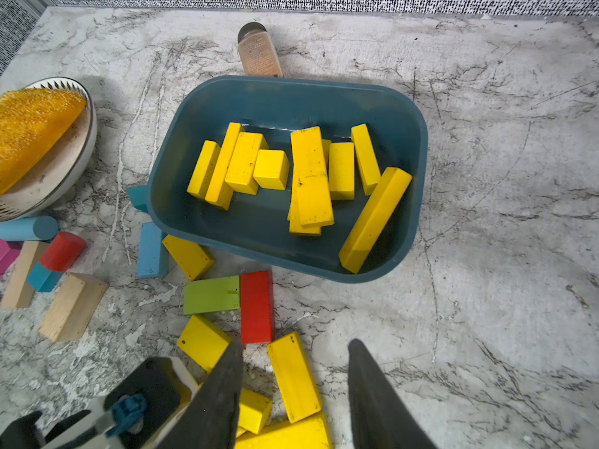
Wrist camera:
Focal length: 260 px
If the long yellow block at (200,181) switched sides relative to the gripper, would it end up on the camera's right?
Answer: Yes.
Which side of centre, right or left, is the only one the long yellow block at (200,181) is present in?
Answer: Left.
